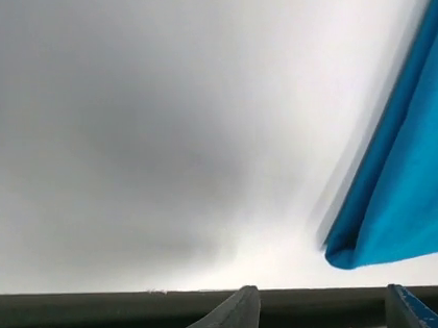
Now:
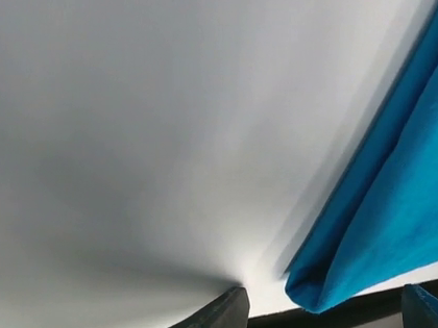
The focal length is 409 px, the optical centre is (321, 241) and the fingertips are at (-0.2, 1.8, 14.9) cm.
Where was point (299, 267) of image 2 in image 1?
[335, 235]
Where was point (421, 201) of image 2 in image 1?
[432, 175]
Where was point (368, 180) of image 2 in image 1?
[386, 151]
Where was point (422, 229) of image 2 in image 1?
[436, 202]
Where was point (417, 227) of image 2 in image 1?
[431, 200]
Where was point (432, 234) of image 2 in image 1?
out of view
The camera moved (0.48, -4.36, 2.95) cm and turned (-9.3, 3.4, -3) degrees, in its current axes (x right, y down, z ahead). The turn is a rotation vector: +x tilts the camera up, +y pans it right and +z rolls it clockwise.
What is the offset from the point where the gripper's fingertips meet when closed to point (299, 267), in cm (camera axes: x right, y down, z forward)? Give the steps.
Same point in image 1: (335, 235)
Lens distortion: small
Corrected for the turn = (335, 235) rotated by (9.3, -3.4, 3) degrees = (313, 168)
Parallax in y = 168 - 267 = -99 px
Pixels from centre = 168 - 241 = -73 px
Depth = (focal length * move down - pixels from centre * move ahead) / parallax = (409 * (-4.36) - (-73) * 2.95) / (-99) = (-1783.24 - (-215.35)) / (-99) = -1567.89 / (-99) = 15.8 cm
Right of the camera = (x - centre x) * depth / focal length = (299 - 321) * 15.8 / 409 = -0.8 cm
Down from the camera = (y - centre y) * depth / focal length = (267 - 241) * 15.8 / 409 = 1.0 cm
From the fingertips = (right, down, depth) - fingertips = (-0.8, 1.0, 15.8) - (-0.2, 1.8, 14.9) = (-0.6, -0.8, 0.9) cm
Between the fingers? maybe
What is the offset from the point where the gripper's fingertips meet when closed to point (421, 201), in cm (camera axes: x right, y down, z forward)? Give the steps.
Same point in image 1: (432, 175)
Lens distortion: small
Corrected for the turn = (432, 175) rotated by (9.3, -3.4, 3) degrees = (415, 111)
Parallax in y = 111 - 201 = -90 px
Pixels from centre = 111 - 241 = -130 px
Depth = (focal length * move down - pixels from centre * move ahead) / parallax = (409 * (-4.36) - (-130) * 2.95) / (-90) = (-1783.24 - (-383.5)) / (-90) = -1399.74 / (-90) = 15.6 cm
Right of the camera = (x - centre x) * depth / focal length = (421 - 321) * 15.6 / 409 = 3.8 cm
Down from the camera = (y - centre y) * depth / focal length = (201 - 241) * 15.6 / 409 = -1.5 cm
From the fingertips = (right, down, depth) - fingertips = (3.8, -1.5, 15.6) - (-0.2, 1.8, 14.9) = (4.0, -3.3, 0.7) cm
Between the fingers? no
